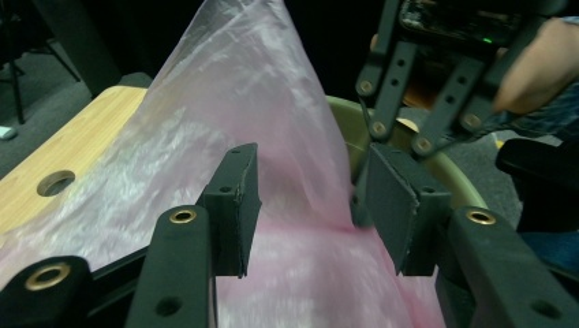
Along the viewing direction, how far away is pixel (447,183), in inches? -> Approx. 6.5in.
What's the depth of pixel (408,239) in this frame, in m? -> Approx. 0.081m.
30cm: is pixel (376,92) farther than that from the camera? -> No.
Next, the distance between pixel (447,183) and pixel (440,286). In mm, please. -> Approx. 106mm.
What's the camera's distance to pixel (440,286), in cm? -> Approx. 7.5cm.
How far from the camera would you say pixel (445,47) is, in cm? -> Approx. 15.2cm.
